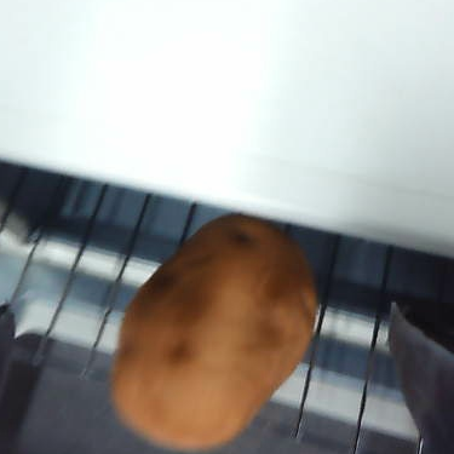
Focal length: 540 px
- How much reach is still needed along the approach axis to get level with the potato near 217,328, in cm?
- 3.4 cm
